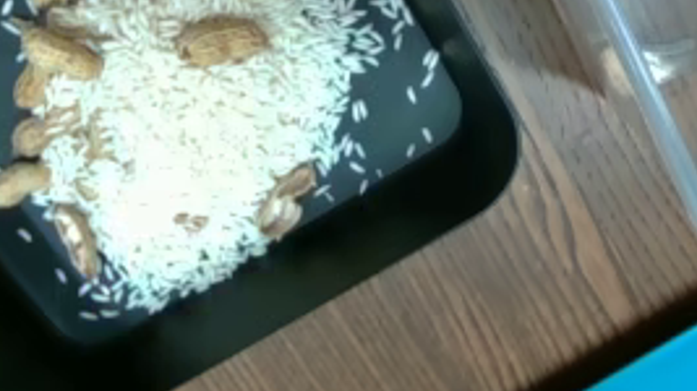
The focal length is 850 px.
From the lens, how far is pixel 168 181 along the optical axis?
28.3 cm

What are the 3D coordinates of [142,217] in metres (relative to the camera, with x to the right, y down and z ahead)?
(-0.069, 0.007, 0.290)

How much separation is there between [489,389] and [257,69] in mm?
156

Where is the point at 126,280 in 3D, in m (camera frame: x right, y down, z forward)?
(-0.077, 0.029, 0.302)

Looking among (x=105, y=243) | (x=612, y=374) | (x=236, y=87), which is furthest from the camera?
(x=612, y=374)

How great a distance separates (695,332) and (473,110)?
0.126 meters

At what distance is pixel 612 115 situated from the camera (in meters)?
0.294

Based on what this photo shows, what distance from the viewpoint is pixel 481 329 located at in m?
0.323

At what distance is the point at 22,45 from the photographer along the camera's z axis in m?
0.270

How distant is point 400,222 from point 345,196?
2.3 cm

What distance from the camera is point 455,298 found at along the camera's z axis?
0.317m

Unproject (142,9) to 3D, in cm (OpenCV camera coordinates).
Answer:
(-6.3, -5.7, 25.8)

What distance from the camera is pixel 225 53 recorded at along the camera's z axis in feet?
0.865

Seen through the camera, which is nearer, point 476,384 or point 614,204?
point 614,204

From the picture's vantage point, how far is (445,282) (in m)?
0.315

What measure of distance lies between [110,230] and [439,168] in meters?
0.113

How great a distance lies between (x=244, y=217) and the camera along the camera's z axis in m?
0.293

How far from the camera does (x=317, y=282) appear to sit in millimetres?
288

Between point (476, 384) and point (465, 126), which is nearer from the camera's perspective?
point (465, 126)

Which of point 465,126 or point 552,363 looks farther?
point 552,363

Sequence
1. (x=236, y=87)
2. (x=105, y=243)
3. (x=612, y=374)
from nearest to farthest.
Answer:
(x=236, y=87) < (x=105, y=243) < (x=612, y=374)

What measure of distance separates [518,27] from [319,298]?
11.2 cm

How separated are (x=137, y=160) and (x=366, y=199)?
0.078m
